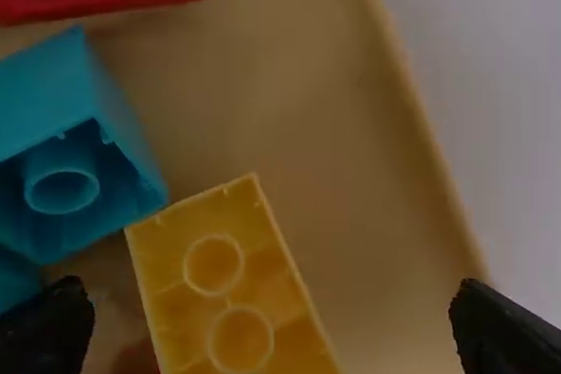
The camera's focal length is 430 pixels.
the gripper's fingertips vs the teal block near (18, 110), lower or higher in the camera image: lower
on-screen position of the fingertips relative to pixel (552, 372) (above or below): above
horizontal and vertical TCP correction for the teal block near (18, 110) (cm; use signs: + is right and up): [-4.5, 4.5]
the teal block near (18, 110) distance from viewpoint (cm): 7.6
